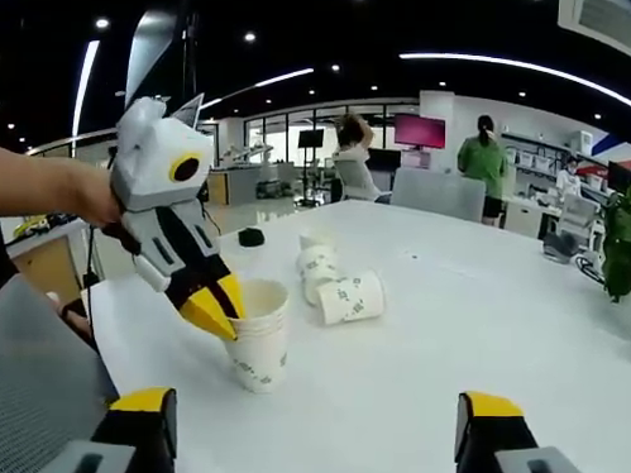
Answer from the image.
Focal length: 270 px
Q1. Quick one: depth of point (228,111) (meters)? Number only.
A1. 5.45

Q2. Give the depth of the table at (440,358) relative to the camera. Measure in meters. Number only.
A2. 0.28

Q3. Let me check the distance from the table at (440,358) to point (135,165). Measure in meters. Number only.
A3. 0.37

